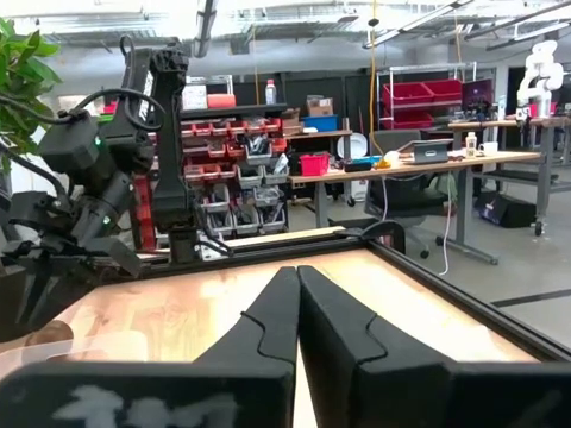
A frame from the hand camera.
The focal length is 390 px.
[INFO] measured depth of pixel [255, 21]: 451.5 cm.
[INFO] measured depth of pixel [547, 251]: 292.3 cm.
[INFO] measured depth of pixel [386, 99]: 476.9 cm.
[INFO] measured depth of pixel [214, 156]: 218.3 cm.
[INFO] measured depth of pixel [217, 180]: 218.2 cm.
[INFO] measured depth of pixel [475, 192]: 387.1 cm.
